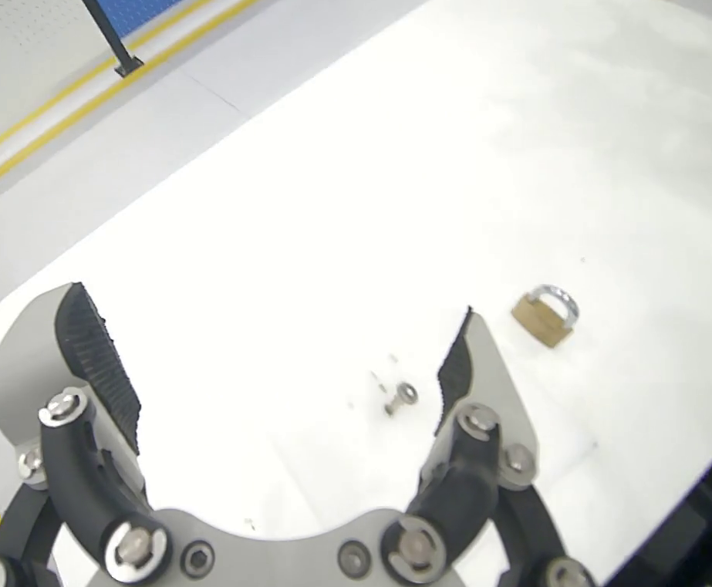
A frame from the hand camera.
Pick the farther one: point 5,47 or the key at 399,399. point 5,47
What's the depth to the lock at 544,316, in cm? Roughly is fine. Leave out the unit. 32
Check whether the distance from the camera to point 472,237 is below 75 centimetres. Yes.
distance from the lock at 544,316 to the key at 399,399, in cm? Roughly is fine. Leave out the unit. 13
Quick one: depth of point 637,514, in cm? Roughly is fine. Leave out the unit. 28
Range to point 356,146, in cm? Roughly is fine. Leave out the unit. 46
